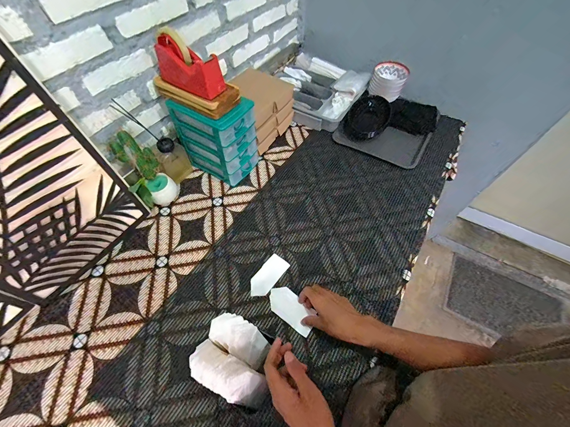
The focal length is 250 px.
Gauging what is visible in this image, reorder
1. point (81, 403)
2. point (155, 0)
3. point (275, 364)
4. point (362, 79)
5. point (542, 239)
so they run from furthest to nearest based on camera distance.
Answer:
point (542, 239) > point (362, 79) > point (155, 0) > point (81, 403) > point (275, 364)

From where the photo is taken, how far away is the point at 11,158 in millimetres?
430

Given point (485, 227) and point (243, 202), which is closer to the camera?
point (243, 202)

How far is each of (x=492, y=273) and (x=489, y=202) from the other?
402 millimetres

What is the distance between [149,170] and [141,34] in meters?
0.30

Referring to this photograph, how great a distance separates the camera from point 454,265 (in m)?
1.42

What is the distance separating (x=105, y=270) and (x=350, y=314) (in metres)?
0.57

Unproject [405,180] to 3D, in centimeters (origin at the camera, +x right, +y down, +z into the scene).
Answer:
(36.0, -9.8, 74.9)

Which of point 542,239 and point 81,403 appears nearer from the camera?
point 81,403

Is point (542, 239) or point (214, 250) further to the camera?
point (542, 239)

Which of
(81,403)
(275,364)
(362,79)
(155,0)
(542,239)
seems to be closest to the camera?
(275,364)

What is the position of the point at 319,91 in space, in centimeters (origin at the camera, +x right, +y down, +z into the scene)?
(12.8, -45.3, 93.2)

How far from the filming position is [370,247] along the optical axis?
2.118 feet

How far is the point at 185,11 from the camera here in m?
0.61

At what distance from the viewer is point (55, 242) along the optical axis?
0.53 meters

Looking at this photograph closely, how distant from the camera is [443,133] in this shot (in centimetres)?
86.1

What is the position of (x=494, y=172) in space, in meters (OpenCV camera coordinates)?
(0.950, -0.185, 1.136)

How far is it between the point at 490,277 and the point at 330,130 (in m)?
1.29

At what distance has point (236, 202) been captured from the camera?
0.72 m

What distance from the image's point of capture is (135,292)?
0.58 m

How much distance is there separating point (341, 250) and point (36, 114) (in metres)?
0.66

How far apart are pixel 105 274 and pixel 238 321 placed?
383 mm

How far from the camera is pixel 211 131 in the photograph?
612 mm
